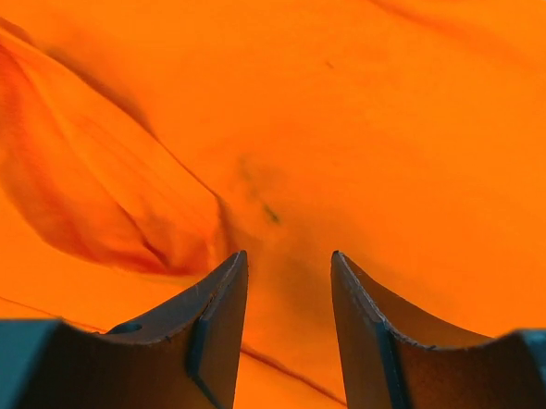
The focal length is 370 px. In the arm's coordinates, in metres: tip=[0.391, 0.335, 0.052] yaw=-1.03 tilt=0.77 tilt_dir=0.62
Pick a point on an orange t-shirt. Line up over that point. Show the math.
Orange t-shirt: at (174, 130)
Going straight down, the gripper lands at: (293, 247)
Gap right in the image ≈ -0.058 m
Gap up in the image ≈ 0.057 m
Image right, in the arm's axes = (cos(yaw), sin(yaw)) = (cos(-1.03), sin(-1.03)) = (0.515, -0.857)
Image up, in the arm's axes = (-sin(yaw), cos(yaw)) = (0.857, 0.515)
Move = gap right × image right + gap up × image up = -0.058 × (0.515, -0.857) + 0.057 × (0.857, 0.515) = (0.019, 0.079) m
Target = tip + move = (0.391, 0.335) + (0.019, 0.079) = (0.410, 0.414) m
Length of the move = √(0.019² + 0.079²) = 0.081 m
Lined up to begin with (within 0.02 m)? 0.081 ≥ 0.02, so no
